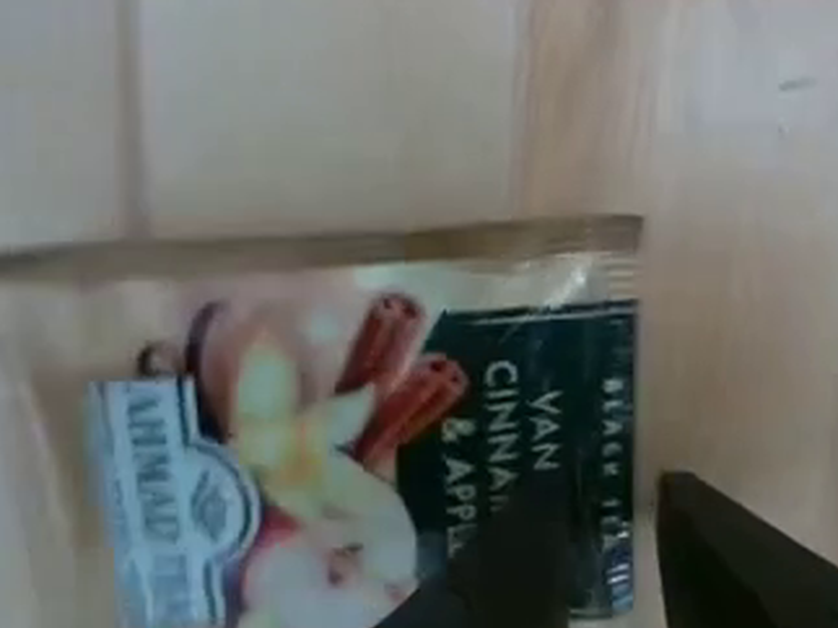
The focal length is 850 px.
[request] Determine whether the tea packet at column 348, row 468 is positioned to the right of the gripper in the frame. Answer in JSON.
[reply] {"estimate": false}
